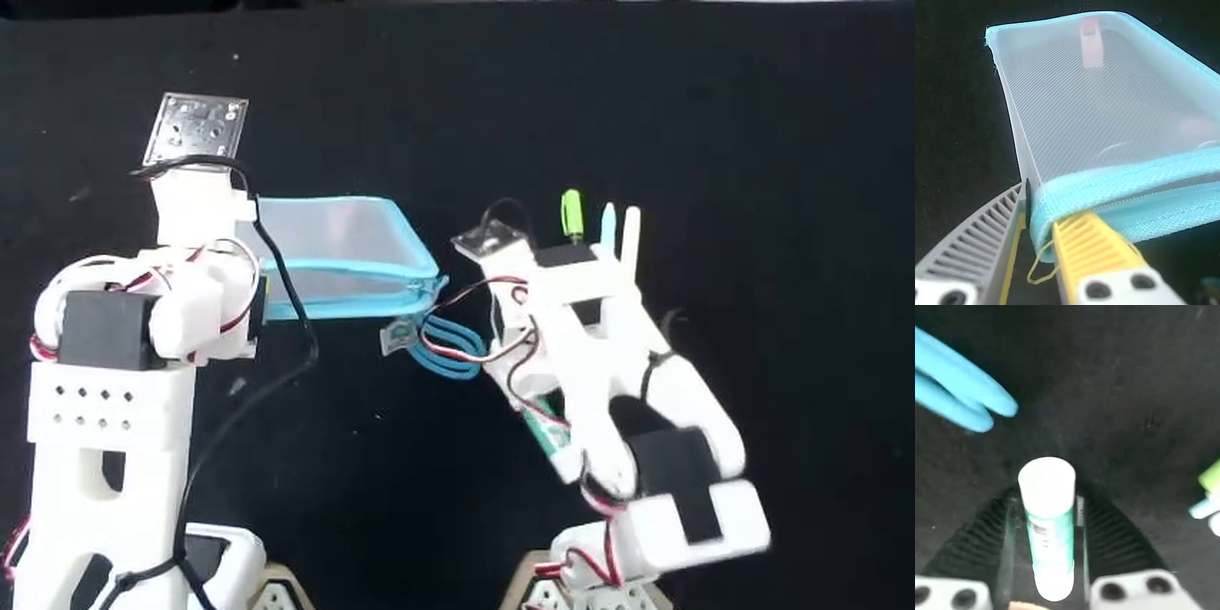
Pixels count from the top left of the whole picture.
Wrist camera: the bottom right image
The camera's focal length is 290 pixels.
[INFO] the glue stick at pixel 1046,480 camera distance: 11.3 cm
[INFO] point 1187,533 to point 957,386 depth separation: 4.8 cm
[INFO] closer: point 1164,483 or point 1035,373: point 1035,373
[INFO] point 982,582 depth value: 8.0 cm
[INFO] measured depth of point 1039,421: 10.7 cm
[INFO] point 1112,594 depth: 7.7 cm
